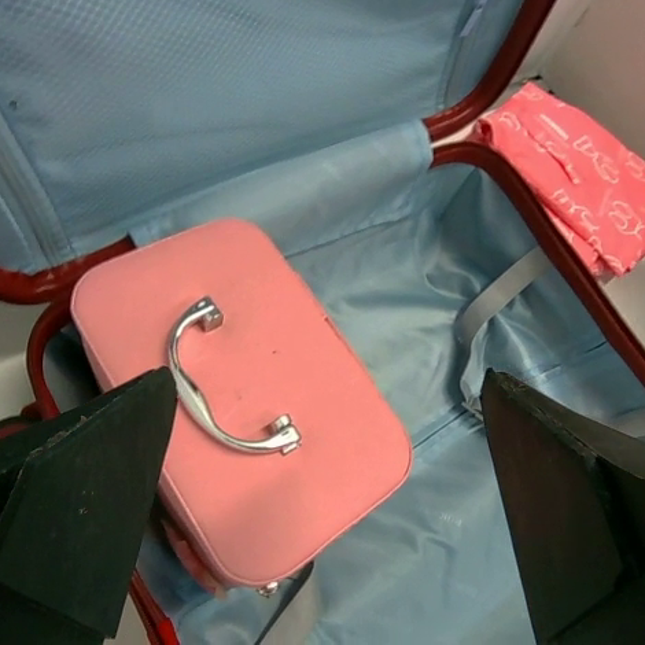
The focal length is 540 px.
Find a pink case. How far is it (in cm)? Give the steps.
Position in the image: (238, 413)
Edges: (169, 238), (322, 549)
Size in pixels = sqrt((322 - 169)^2 + (549 - 238)^2) = 347 px
Physical size ≈ 19.1 cm
Distance = focal length * physical size / size in pixels = 540 * 19.1 / 347 = 29.7 cm
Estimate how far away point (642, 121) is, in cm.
74.4
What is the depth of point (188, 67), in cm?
29.0
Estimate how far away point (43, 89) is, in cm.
25.2
